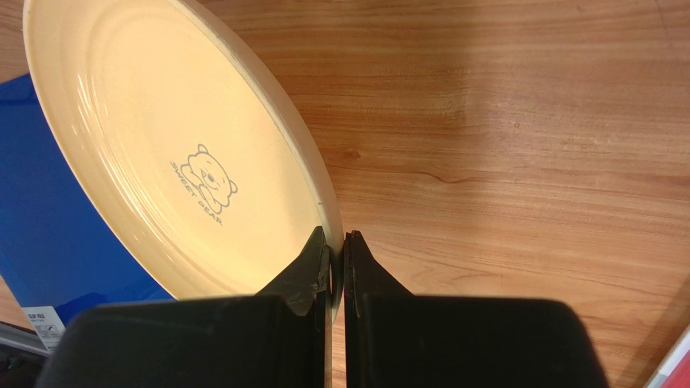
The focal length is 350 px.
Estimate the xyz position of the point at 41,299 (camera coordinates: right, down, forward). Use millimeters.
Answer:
(-338, 121, 388)

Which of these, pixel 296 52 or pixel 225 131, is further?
pixel 296 52

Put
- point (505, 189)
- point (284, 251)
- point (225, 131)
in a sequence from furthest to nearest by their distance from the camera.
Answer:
point (505, 189), point (284, 251), point (225, 131)

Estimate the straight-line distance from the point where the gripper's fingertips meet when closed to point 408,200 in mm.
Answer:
83

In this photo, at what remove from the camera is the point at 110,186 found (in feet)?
0.674

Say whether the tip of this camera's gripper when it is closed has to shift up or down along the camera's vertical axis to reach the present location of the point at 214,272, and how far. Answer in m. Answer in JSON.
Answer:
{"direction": "down", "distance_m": 0.031}

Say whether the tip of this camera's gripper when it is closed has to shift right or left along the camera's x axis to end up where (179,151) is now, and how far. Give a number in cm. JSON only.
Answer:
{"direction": "left", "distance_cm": 8.1}

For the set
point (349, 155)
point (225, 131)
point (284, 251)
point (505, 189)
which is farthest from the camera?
point (349, 155)

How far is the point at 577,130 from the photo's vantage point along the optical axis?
0.578ft

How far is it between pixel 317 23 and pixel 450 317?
0.197 meters

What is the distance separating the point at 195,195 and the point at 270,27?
0.108 metres

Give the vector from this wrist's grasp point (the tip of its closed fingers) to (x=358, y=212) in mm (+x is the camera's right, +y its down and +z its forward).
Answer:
(13, -4, 84)

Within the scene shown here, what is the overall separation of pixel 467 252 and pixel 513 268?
0.029 metres

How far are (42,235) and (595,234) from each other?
0.471 meters

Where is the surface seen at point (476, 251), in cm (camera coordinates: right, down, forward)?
(8.6, 3.7, 21.8)

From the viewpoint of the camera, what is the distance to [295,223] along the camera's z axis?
157 millimetres

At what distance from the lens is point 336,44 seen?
19.7cm

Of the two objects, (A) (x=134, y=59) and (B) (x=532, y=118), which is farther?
(B) (x=532, y=118)

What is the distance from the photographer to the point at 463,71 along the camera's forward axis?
0.598 ft

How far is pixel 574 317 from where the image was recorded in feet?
0.111

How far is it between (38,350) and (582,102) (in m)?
0.655

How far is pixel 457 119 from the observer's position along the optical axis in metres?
0.192

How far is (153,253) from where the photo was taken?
213 mm

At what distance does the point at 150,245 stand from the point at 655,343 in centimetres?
30.9

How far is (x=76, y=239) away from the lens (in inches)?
13.20

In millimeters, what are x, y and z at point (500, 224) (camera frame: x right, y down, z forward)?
(96, 19, 207)
